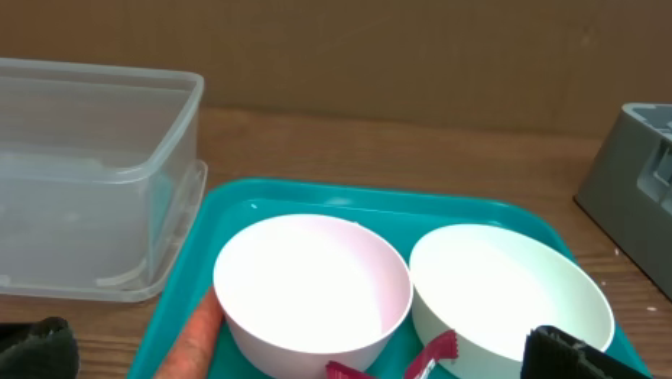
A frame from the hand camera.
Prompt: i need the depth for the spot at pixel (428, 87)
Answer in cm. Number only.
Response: 60

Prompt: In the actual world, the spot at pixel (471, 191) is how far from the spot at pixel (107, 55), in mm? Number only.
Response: 461

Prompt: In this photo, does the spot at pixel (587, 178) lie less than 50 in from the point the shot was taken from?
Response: Yes.

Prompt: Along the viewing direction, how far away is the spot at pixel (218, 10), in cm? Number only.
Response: 54

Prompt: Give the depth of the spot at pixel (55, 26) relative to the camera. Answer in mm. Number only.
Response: 539

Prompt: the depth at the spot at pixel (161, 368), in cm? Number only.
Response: 24

